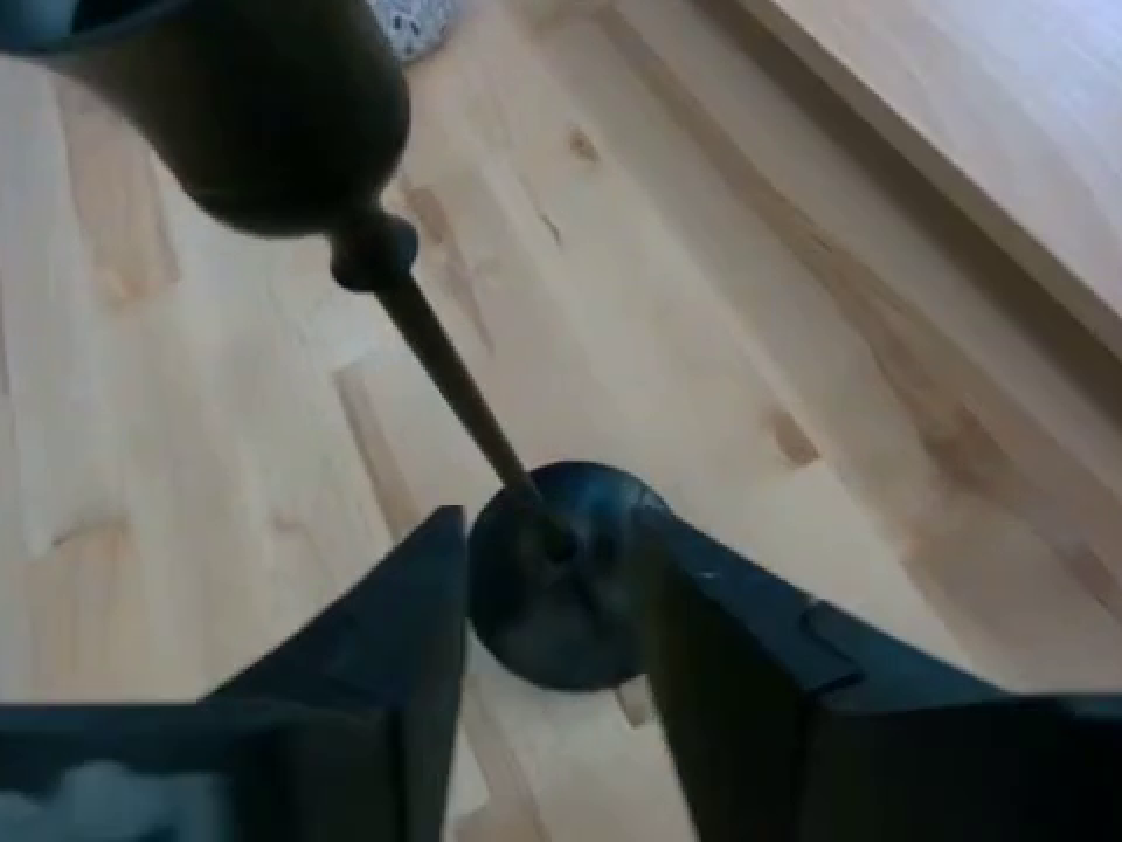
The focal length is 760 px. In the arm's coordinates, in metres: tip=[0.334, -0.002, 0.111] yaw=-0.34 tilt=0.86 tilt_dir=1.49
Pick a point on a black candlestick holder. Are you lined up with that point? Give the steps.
Black candlestick holder: pixel (258, 85)
Spot straight below the gripper: (655, 674)
Gap right in the picture: about -0.007 m
Gap up in the picture: about 0.013 m
Picture right, in the arm's axes = (cos(yaw), sin(yaw)) = (cos(-0.34), sin(-0.34)) = (0.943, -0.333)
Picture up, in the arm's axes = (-sin(yaw), cos(yaw)) = (0.333, 0.943)
Move = gap right * picture right + gap up * picture up = -0.007 * (0.943, -0.333) + 0.013 * (0.333, 0.943) = (-0.002, 0.015) m
New position = tip + move = (0.334, -0.002) + (-0.002, 0.015) = (0.332, 0.013) m
Length of the move = sqrt((-0.002)^2 + 0.015^2) = 0.015 m
Lined up (within 0.02 m)? 0.015 < 0.02, so yes
